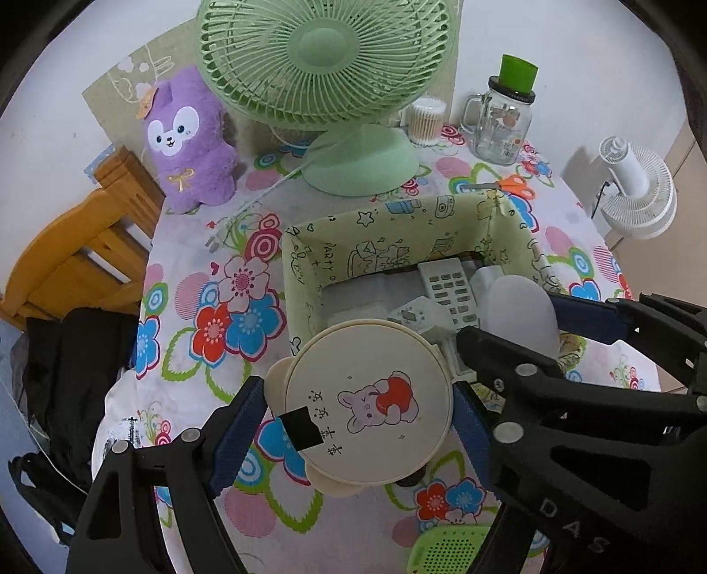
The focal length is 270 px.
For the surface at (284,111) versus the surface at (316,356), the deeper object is the surface at (284,111).
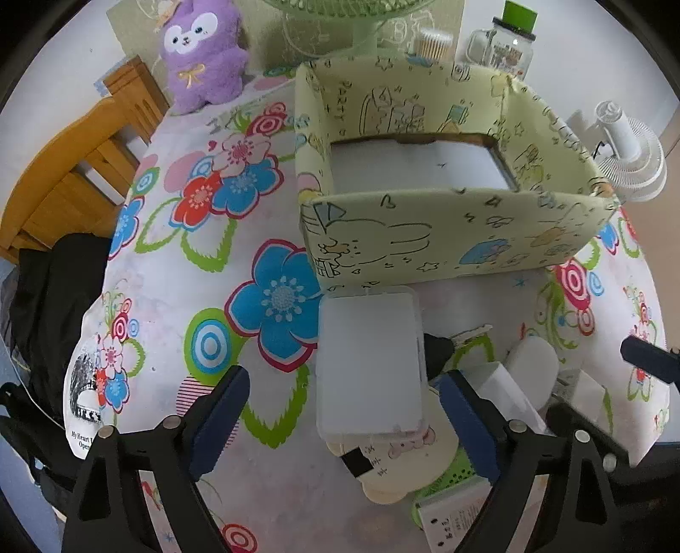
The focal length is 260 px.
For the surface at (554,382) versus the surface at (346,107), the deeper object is the surface at (346,107).
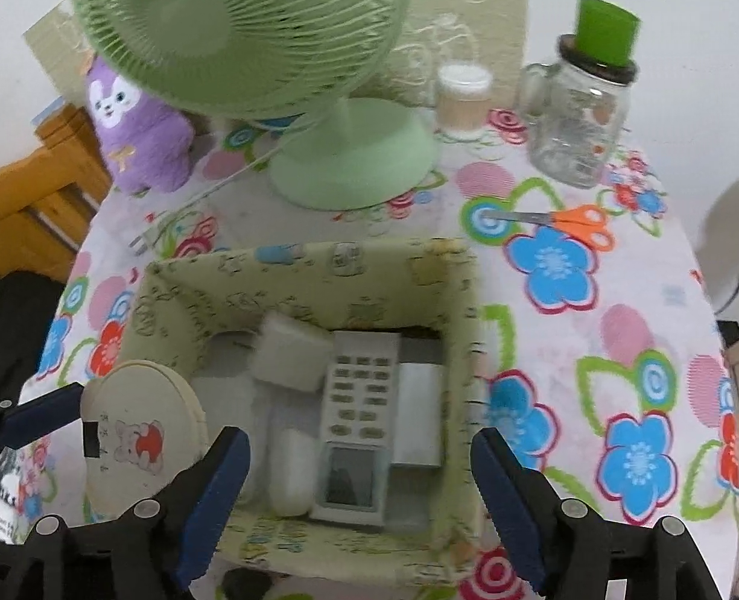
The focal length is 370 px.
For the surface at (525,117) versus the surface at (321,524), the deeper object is the surface at (525,117).
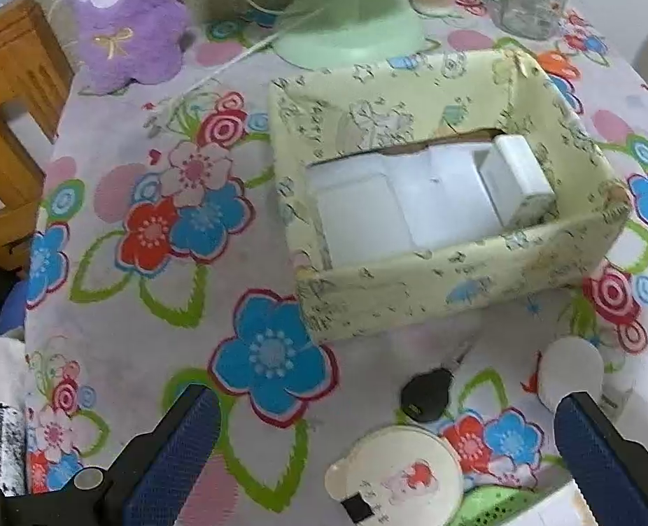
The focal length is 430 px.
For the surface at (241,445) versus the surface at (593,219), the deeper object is the surface at (241,445).
